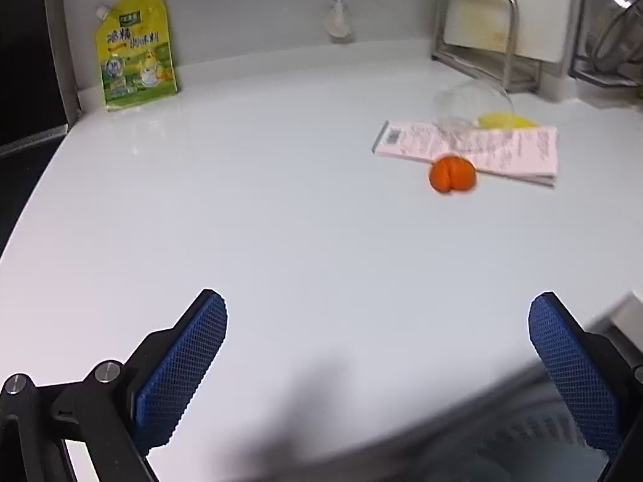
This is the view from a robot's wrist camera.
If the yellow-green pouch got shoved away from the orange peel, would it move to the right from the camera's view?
no
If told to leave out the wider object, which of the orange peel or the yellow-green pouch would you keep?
the orange peel
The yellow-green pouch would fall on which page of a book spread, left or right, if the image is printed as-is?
left
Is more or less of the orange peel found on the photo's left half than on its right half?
less
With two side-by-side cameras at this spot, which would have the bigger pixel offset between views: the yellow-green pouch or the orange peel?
the orange peel
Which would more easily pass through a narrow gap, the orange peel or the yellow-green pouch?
the orange peel
